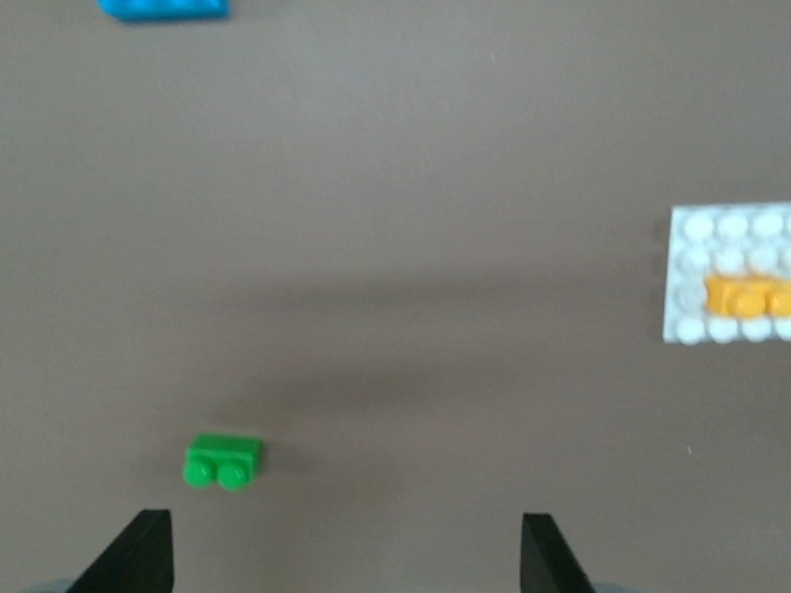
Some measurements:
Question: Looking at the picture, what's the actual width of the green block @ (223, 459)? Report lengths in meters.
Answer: 0.07 m

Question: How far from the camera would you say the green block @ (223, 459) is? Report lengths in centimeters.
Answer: 56 cm

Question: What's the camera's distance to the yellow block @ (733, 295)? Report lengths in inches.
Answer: 21 in

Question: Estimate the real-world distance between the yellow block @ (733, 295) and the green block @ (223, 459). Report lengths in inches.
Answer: 19 in

